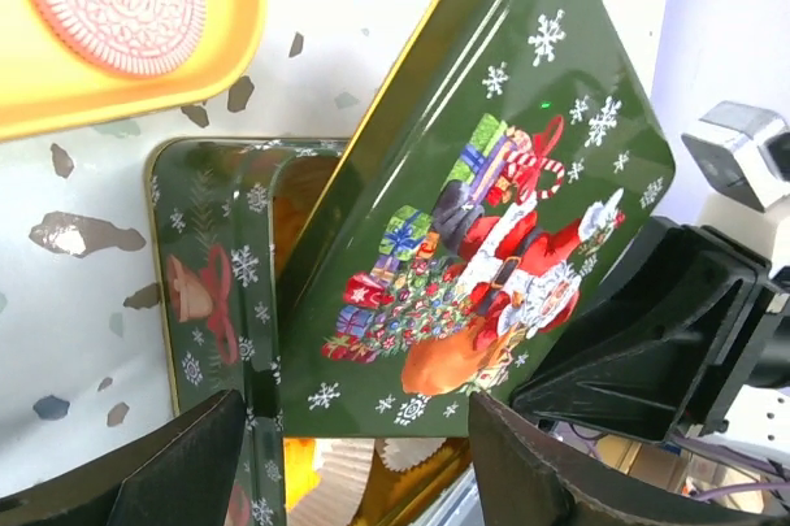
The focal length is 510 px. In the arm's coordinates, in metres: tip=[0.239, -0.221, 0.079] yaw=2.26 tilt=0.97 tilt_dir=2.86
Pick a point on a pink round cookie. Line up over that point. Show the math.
Pink round cookie: at (121, 29)
Spot straight below the gripper: (311, 380)
Gap right in the picture ≈ -0.025 m
Gap up in the picture ≈ 0.098 m
Picture right, in the arm's axes = (cos(yaw), sin(yaw)) = (cos(2.26), sin(2.26)) = (-0.636, 0.772)
Picture up, in the arm's axes = (-sin(yaw), cos(yaw)) = (-0.772, -0.636)
Move = gap right × picture right + gap up × picture up = -0.025 × (-0.636, 0.772) + 0.098 × (-0.772, -0.636) = (-0.060, -0.082) m
New position = tip + move = (0.239, -0.221) + (-0.060, -0.082) = (0.179, -0.303) m
Distance to move = √((-0.060)² + (-0.082)²) = 0.102 m
Lined up before moving (within 0.02 m)? 0.102 ≥ 0.02, so no
